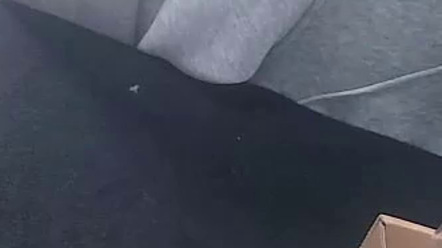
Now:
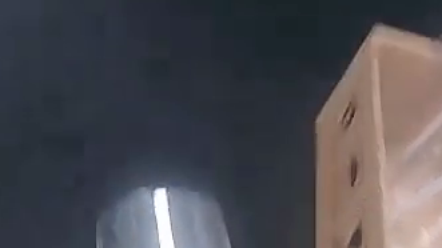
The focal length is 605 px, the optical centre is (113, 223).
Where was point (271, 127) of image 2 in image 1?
out of view
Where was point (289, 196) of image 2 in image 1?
out of view
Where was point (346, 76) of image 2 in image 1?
out of view
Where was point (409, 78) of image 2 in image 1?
out of view
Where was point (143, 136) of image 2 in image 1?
out of view
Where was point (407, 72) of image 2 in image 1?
out of view
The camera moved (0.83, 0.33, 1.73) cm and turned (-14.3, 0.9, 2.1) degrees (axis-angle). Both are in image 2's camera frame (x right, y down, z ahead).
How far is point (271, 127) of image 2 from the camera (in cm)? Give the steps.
In image 1: out of view, so can't triangulate
Depth ≈ 28.2 cm
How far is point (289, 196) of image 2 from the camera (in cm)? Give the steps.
In image 1: out of view, so can't triangulate
Depth ≈ 26.0 cm
